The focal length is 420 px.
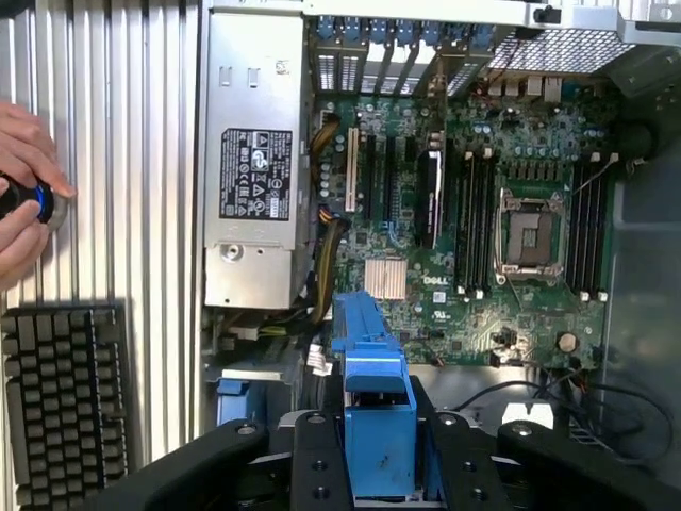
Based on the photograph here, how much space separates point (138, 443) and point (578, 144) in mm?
604

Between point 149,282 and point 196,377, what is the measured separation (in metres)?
0.214

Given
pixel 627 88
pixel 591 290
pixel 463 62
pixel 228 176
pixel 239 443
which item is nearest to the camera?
pixel 239 443

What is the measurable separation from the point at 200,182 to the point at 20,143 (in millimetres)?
254

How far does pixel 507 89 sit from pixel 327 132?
0.201 m

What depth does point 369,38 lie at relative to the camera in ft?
1.070

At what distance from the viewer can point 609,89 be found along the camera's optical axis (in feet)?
1.446

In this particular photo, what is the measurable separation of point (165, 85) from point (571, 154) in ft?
1.489

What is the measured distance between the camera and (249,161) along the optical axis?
0.986 ft

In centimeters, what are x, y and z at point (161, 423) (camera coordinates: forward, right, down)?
(49.2, -21.2, 19.3)

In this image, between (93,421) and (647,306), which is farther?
(93,421)

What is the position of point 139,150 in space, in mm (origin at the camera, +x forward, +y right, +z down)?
(468, -225, -123)

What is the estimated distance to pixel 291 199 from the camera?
0.995 feet

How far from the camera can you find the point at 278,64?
296 mm

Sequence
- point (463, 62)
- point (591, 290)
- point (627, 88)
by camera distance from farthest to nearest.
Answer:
point (591, 290) → point (627, 88) → point (463, 62)

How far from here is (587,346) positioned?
466mm

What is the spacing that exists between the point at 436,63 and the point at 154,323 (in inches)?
15.84

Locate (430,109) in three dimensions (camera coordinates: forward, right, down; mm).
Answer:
(441, 96, -160)

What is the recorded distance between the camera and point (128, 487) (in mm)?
78

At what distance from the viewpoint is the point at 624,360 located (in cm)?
43.1

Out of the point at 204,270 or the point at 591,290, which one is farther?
the point at 591,290

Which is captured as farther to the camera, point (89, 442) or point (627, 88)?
point (89, 442)

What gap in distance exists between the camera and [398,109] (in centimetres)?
44.7
